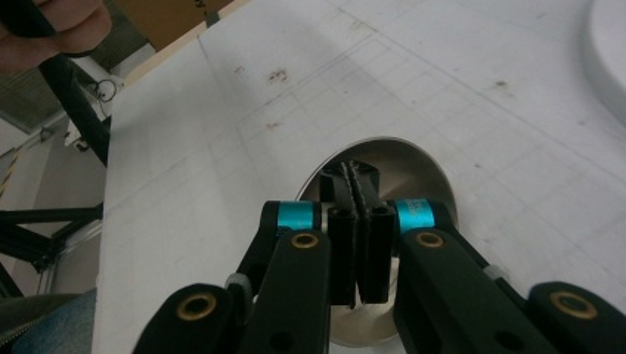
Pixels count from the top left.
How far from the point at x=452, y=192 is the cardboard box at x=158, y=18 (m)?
1.764 meters

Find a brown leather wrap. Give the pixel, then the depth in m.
not found

